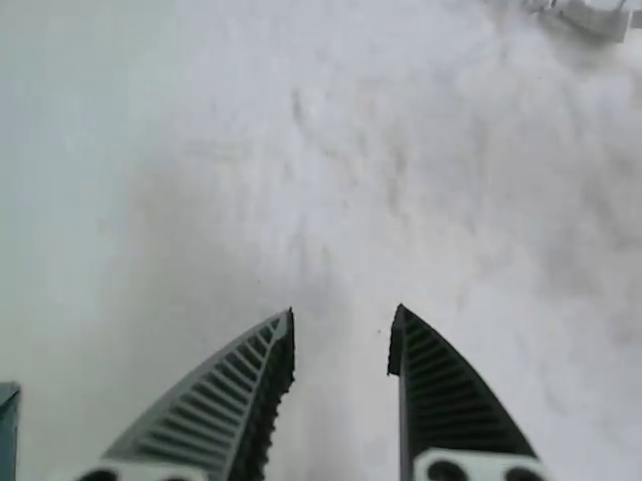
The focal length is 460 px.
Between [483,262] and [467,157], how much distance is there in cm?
3.6

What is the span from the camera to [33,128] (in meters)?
0.209

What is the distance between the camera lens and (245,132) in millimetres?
180

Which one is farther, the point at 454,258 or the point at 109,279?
the point at 109,279

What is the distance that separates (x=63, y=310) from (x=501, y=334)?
172 millimetres

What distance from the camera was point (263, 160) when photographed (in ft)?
0.580

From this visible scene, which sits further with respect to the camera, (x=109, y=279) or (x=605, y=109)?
(x=109, y=279)

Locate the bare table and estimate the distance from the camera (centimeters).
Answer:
(302, 150), 17.3 centimeters

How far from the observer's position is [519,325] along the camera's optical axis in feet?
0.478

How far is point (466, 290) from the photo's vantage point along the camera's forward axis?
0.496ft

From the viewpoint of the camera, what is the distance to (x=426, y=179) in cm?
15.9

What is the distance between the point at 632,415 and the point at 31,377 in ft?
0.728

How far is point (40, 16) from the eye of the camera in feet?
0.710

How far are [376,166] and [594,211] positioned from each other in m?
0.071

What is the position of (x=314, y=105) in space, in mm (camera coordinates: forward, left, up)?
(174, -1, 50)

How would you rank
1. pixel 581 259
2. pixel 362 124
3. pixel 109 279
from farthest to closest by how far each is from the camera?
pixel 109 279 → pixel 362 124 → pixel 581 259

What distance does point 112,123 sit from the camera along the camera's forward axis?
19.8 centimetres

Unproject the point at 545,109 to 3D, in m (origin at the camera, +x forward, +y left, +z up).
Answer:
(0.151, -0.077, 0.042)
